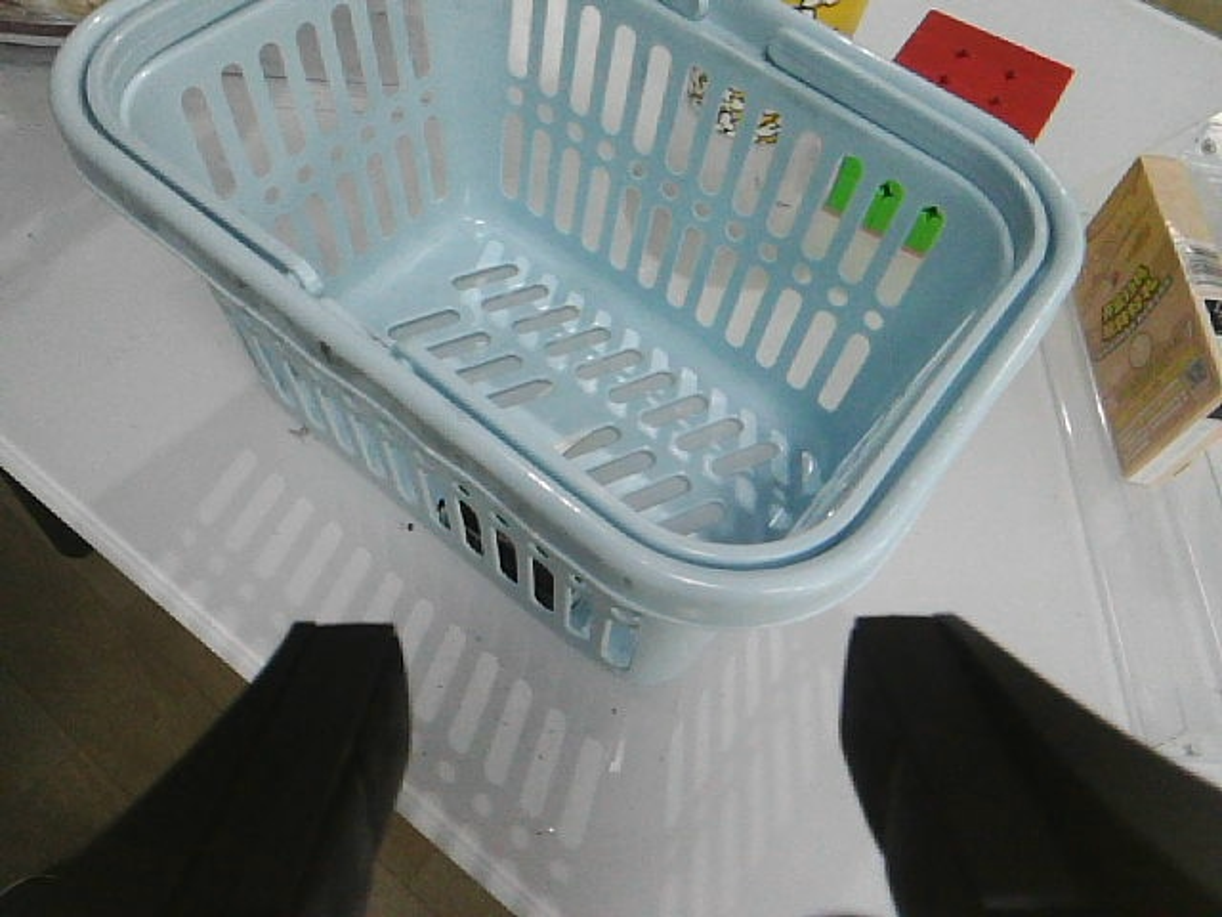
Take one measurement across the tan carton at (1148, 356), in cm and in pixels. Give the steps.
Physical span ≈ 17.3 cm
Opposite edges: (1148, 155), (1148, 480)
Apparent span = 480 - 155 = 325 px
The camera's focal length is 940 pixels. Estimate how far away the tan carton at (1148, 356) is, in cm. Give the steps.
Depth = focal length * physical span / apparent span = 940 * 17.3 / 325 = 50.0 cm
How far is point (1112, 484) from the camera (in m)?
0.495
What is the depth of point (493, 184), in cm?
51.5
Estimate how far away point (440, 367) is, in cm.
26.6
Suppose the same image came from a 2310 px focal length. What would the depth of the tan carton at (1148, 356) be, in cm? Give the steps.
Depth = focal length * physical span / apparent span = 2310 * 17.3 / 325 = 123.0 cm
